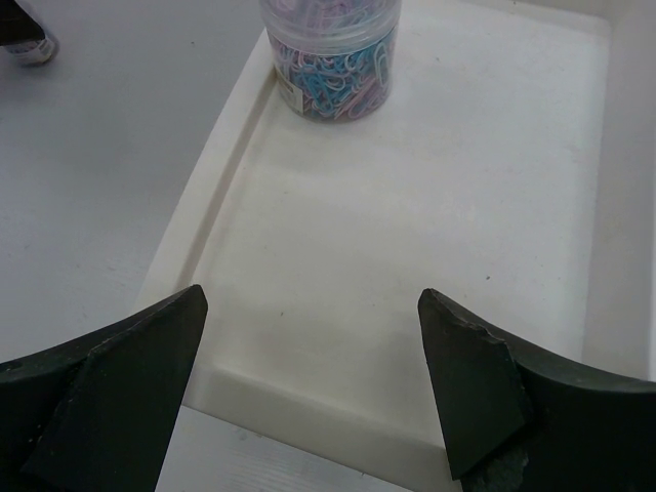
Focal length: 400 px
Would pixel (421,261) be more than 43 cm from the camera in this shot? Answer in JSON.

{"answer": false}

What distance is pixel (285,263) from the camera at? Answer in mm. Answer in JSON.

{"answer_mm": 176}

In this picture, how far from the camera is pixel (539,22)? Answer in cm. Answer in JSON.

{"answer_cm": 22.1}

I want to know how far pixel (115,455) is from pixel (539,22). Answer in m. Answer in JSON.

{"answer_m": 0.274}

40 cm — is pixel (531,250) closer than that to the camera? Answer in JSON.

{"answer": true}

